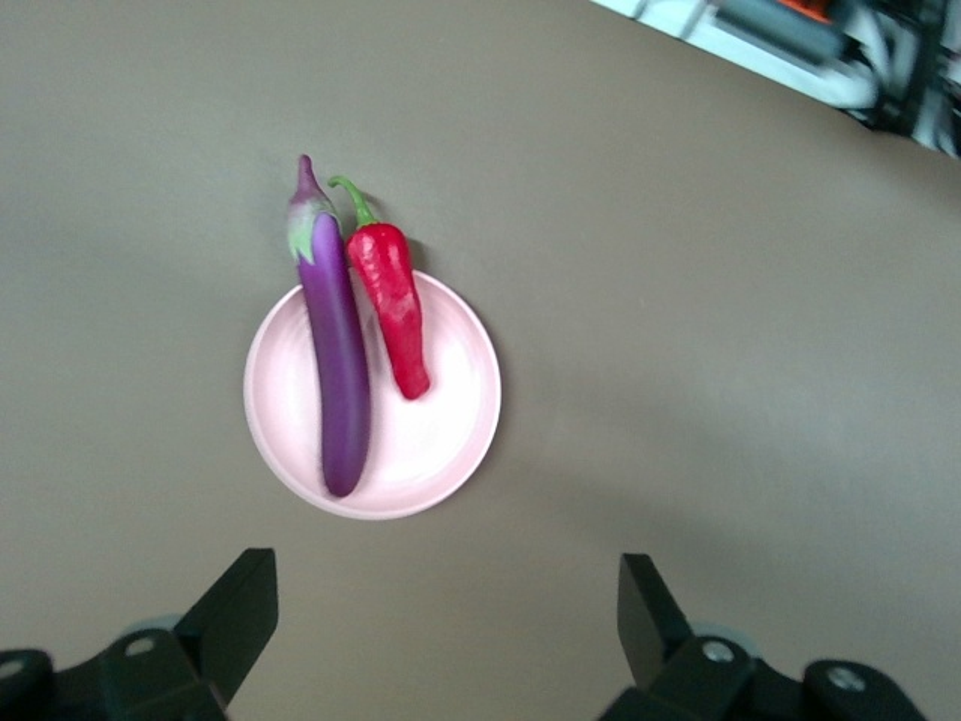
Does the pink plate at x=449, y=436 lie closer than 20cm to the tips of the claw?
no

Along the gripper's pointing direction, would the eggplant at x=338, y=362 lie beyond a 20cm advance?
yes

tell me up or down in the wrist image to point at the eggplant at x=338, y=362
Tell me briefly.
Up, as the camera sees it.

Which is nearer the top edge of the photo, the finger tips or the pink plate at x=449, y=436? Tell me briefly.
The pink plate at x=449, y=436 is closer to the top edge than the finger tips.

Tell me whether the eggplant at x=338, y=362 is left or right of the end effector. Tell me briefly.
Left for the eggplant at x=338, y=362.

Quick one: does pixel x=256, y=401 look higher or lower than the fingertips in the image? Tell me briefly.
In the image, pixel x=256, y=401 appears higher than the fingertips.

